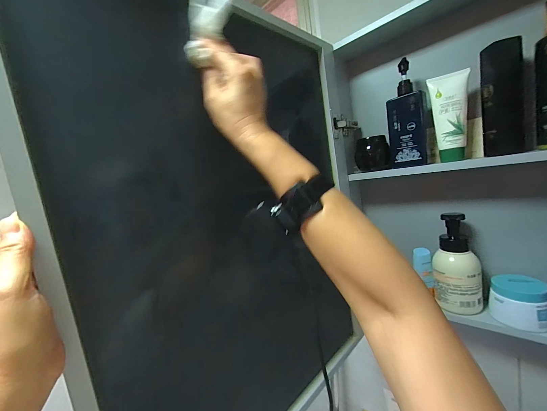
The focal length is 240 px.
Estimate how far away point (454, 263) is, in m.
0.414
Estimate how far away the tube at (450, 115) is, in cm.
41.4
